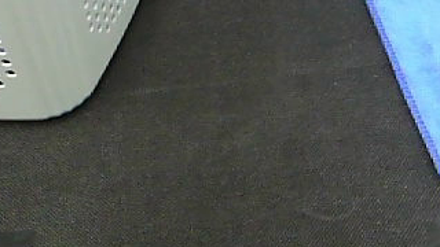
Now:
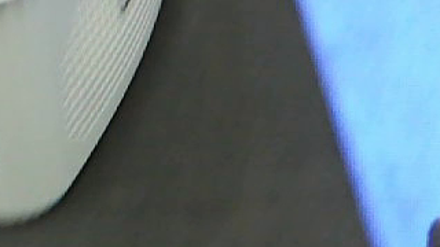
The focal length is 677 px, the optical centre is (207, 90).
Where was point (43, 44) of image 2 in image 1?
out of view
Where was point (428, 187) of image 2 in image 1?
out of view
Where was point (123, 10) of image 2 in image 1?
out of view
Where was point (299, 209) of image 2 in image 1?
[332, 90]
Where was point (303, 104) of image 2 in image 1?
out of view
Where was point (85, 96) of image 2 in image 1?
out of view
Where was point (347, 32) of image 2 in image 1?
out of view
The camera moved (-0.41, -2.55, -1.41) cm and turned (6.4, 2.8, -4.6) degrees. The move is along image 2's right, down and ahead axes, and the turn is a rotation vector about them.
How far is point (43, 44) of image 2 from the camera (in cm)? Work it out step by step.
Match in image 1: out of view, so can't triangulate
Estimated depth ≈ 36.9 cm
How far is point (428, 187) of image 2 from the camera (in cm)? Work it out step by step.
Match in image 1: out of view, so can't triangulate
Estimated depth ≈ 48.9 cm
